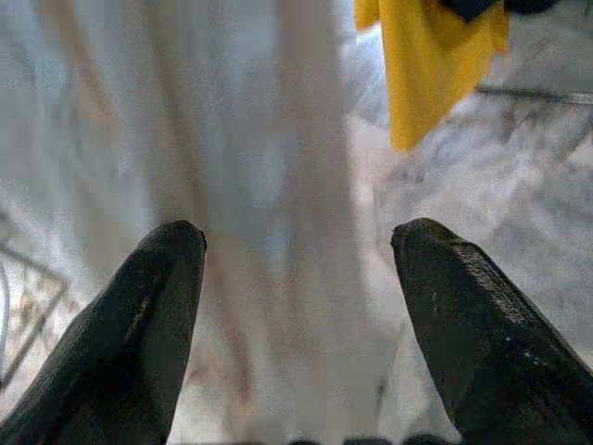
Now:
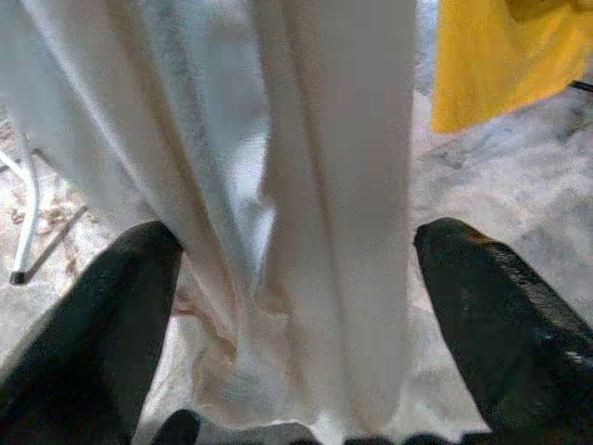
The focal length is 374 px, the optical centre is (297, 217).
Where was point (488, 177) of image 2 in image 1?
[449, 184]
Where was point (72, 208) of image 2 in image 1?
[46, 297]
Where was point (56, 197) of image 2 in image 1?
[27, 290]
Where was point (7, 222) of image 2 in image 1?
out of view
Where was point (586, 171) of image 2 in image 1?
[532, 163]
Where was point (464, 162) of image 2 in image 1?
[425, 175]
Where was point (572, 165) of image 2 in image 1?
[518, 160]
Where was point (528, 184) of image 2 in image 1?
[486, 185]
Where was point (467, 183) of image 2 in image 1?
[432, 193]
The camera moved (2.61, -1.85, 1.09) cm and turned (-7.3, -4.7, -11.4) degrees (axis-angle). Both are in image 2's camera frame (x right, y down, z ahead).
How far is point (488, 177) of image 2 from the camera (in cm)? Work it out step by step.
Match in image 1: (449, 184)
Lens distortion: small
Without the rotation = (449, 184) rotated by (7.3, 4.7, 11.4) degrees = (497, 169)
Parallax in x = 497 − 488 = 9 px, too small to triangulate
Depth ≈ 87.6 cm
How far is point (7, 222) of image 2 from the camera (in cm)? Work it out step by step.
Match in image 1: out of view, so can't triangulate
Depth ≈ 101.5 cm
